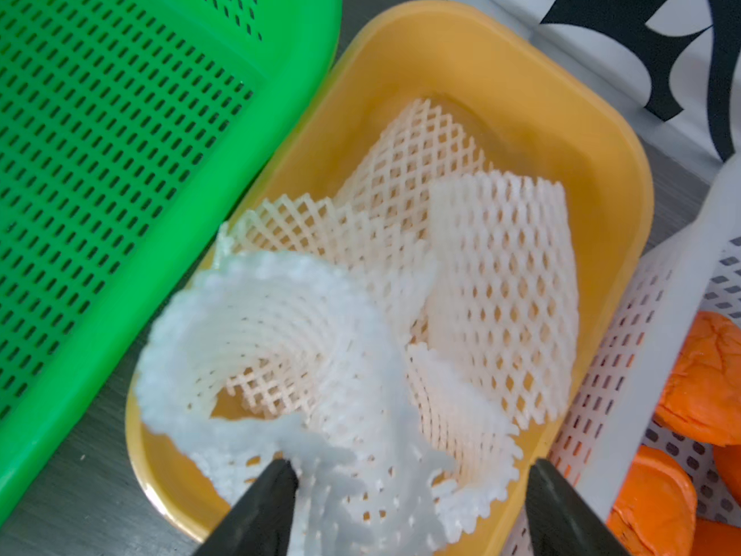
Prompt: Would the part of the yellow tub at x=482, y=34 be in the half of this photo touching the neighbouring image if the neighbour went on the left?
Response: no

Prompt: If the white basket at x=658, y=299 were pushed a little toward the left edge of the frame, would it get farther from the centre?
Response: no

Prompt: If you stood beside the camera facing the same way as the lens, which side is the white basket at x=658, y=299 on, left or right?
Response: right

